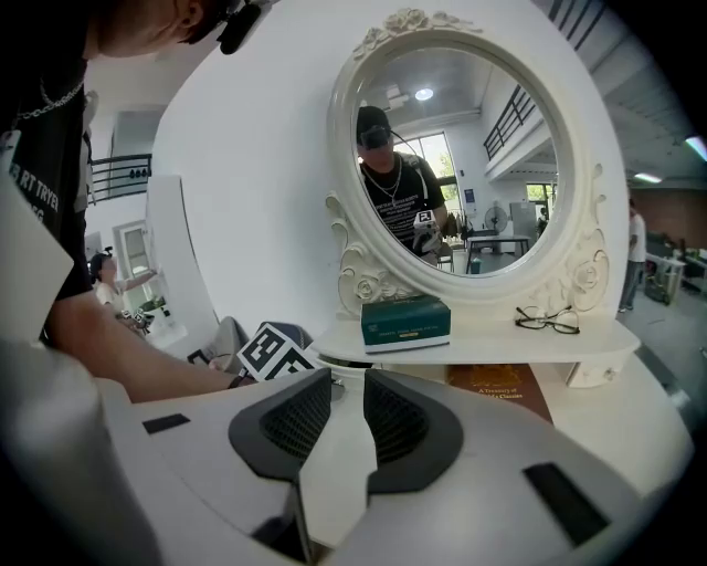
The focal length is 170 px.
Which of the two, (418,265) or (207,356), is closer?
(418,265)

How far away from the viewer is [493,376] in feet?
0.70

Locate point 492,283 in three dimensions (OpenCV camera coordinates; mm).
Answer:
(284, -4, 272)

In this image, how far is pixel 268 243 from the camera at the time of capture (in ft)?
1.80

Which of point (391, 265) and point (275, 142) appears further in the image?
point (275, 142)

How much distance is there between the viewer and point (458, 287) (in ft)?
0.96

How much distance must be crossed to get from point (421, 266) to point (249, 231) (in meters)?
0.62

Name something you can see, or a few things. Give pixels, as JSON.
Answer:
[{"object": "oval mirror", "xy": [464, 165]}]

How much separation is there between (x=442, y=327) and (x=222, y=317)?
1.31m

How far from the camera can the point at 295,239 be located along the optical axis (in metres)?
0.49

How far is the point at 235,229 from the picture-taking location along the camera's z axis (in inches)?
24.11

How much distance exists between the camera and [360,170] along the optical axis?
323 mm

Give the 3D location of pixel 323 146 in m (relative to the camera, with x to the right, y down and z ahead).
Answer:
(-0.068, -0.356, 0.351)

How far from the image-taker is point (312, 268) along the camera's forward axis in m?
0.50

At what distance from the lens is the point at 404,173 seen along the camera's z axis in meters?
0.30

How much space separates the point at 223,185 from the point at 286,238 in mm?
467

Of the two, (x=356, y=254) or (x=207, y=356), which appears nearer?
(x=356, y=254)
